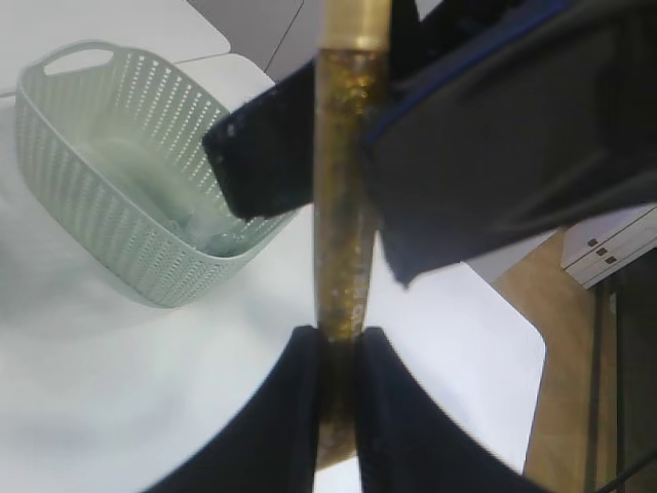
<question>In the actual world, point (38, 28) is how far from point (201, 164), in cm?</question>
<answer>24.1 cm</answer>
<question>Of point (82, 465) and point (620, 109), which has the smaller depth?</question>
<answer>point (620, 109)</answer>
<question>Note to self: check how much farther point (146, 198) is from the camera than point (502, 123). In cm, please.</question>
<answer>38.7 cm</answer>
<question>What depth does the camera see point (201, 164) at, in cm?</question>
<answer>49.2 cm</answer>
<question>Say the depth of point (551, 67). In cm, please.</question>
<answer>8.0 cm</answer>
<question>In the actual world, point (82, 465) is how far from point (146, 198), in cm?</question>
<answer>23.6 cm</answer>
